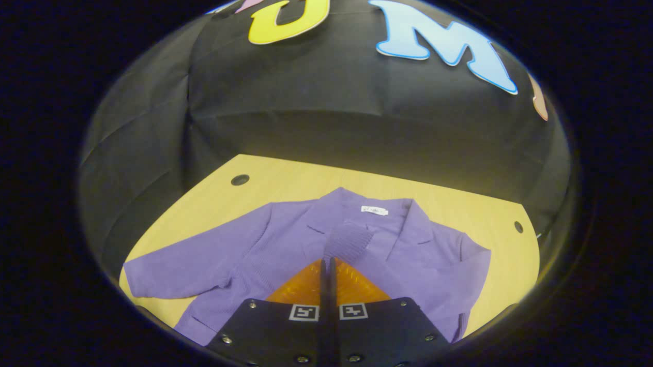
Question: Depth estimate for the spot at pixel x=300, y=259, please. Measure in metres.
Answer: 0.223m.

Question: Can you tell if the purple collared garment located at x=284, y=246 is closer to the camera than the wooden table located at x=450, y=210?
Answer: Yes.

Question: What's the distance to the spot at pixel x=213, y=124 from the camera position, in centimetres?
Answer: 51.0cm.

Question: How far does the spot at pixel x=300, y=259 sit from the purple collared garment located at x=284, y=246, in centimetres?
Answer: 3.8cm.

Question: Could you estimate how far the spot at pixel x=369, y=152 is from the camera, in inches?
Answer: 15.8in.

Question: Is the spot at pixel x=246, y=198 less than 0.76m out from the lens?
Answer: Yes.

